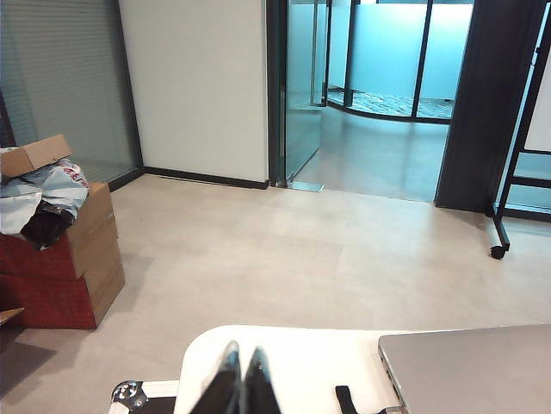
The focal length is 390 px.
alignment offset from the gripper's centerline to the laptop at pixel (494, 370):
right: 21.0cm / down: 23.9cm
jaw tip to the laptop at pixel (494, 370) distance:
37.2cm
